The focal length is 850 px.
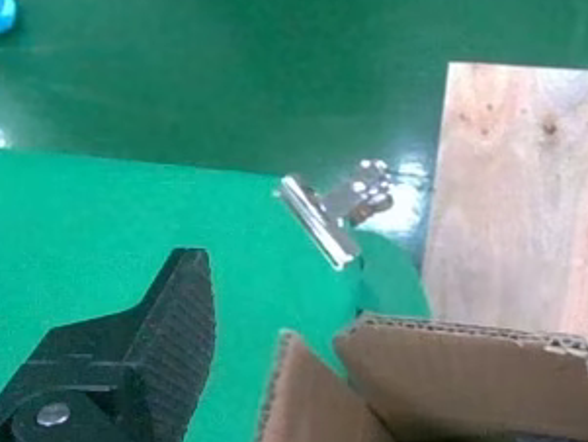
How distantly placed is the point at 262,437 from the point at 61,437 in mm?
228

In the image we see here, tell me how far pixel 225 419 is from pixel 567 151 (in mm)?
698

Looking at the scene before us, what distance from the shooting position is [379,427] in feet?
1.483

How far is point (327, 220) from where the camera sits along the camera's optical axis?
551mm

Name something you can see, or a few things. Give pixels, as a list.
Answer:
- carton (499, 388)

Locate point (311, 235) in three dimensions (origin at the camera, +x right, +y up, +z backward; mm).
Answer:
(13, -10, -551)

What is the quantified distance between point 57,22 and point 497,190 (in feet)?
2.914

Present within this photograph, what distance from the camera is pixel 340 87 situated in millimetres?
1380

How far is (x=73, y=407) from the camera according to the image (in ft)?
0.353

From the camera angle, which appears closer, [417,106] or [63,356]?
[63,356]

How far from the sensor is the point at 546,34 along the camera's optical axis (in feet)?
4.288

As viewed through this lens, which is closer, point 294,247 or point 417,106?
point 294,247

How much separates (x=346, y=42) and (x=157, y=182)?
2.852 ft

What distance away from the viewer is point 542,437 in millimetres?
428

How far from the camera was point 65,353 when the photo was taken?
12.2 cm

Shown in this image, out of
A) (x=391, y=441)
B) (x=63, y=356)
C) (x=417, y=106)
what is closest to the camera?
(x=63, y=356)

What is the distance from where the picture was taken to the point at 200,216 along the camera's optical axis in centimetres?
57.9

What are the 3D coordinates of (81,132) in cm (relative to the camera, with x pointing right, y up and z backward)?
(-34.3, 14.6, -148.5)
